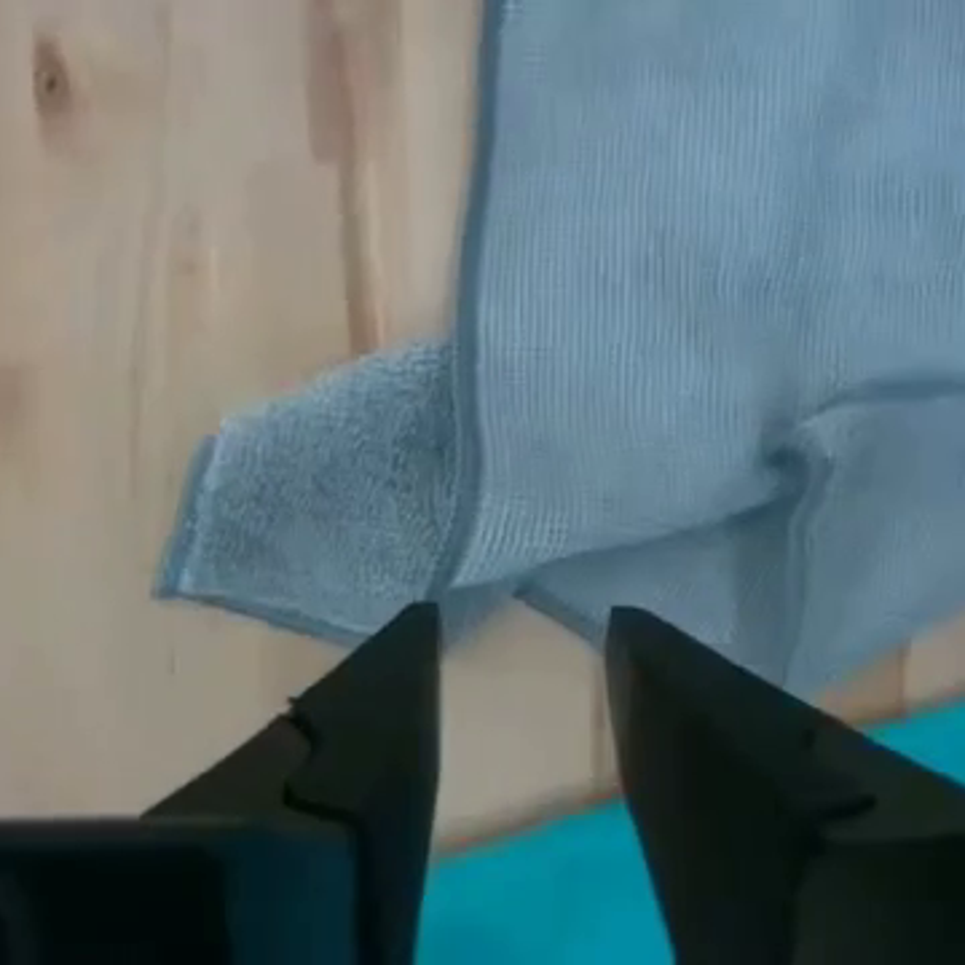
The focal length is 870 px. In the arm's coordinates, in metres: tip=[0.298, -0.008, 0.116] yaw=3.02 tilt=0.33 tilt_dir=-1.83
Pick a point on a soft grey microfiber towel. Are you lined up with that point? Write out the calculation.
Soft grey microfiber towel: at (877, 325)
Spot straight below the gripper: (478, 571)
Gap right in the picture ≈ 0.104 m
Gap up in the picture ≈ 0.058 m
Picture right, in the arm's axes = (cos(yaw), sin(yaw)) = (cos(3.02), sin(3.02)) = (-0.993, 0.121)
Picture up, in the arm's axes = (-sin(yaw), cos(yaw)) = (-0.121, -0.993)
Move = gap right × picture right + gap up × picture up = 0.104 × (-0.993, 0.121) + 0.058 × (-0.121, -0.993) = (-0.110, -0.045) m
New position = tip + move = (0.298, -0.008) + (-0.110, -0.045) = (0.188, -0.053) m
Length of the move = √((-0.110)² + (-0.045)²) = 0.119 m
Lined up (within 0.02 m)? 0.119 ≥ 0.02, so no
